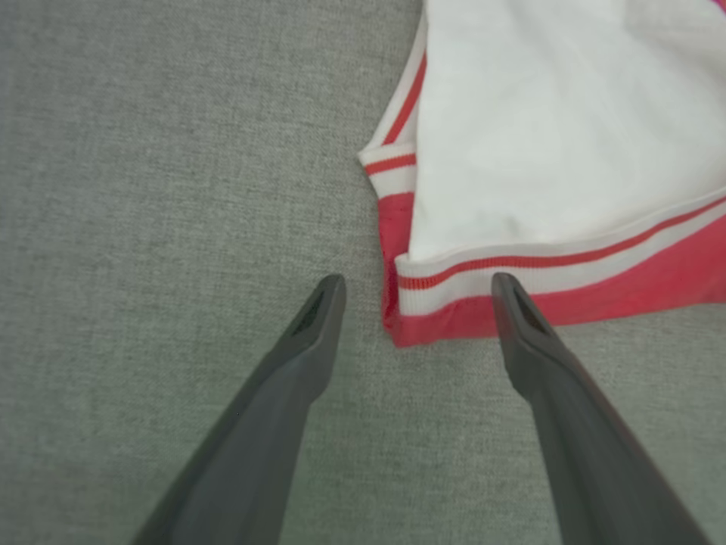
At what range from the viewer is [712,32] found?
0.12 m

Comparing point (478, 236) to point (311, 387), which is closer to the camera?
point (311, 387)

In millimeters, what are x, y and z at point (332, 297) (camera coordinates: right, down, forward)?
(-8, 6, 96)

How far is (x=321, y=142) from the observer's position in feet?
0.39

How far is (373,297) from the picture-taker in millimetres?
117

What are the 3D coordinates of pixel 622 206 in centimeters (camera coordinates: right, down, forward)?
(9.1, -2.3, 11.9)

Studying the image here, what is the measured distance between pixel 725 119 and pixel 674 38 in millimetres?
36

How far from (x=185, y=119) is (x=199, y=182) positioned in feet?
0.07

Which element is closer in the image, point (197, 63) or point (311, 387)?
point (311, 387)

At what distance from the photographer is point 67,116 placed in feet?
0.39

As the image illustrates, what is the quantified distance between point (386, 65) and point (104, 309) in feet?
0.38

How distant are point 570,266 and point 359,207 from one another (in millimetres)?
72

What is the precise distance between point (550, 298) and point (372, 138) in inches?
3.12

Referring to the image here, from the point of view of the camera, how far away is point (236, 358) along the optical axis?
0.376ft

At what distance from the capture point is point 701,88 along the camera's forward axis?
0.12 meters

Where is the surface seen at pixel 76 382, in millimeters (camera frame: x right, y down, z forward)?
(-82, 32, 113)

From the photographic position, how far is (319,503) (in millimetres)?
114

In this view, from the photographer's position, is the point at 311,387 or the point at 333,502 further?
the point at 333,502

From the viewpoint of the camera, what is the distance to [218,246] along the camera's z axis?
11.7cm

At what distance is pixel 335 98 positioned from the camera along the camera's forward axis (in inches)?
4.80

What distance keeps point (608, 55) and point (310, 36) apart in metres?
0.11
